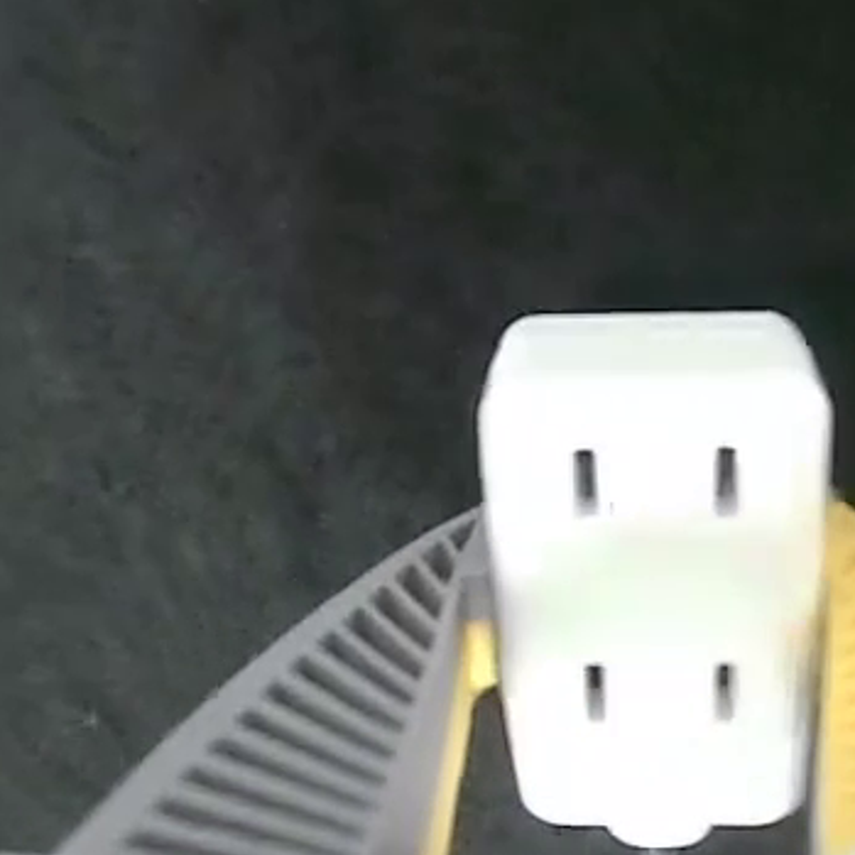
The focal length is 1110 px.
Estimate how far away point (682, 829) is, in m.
0.11
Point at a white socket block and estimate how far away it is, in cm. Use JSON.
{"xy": [655, 410], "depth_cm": 9.4}
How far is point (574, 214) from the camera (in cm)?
11.7
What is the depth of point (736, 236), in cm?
11.6
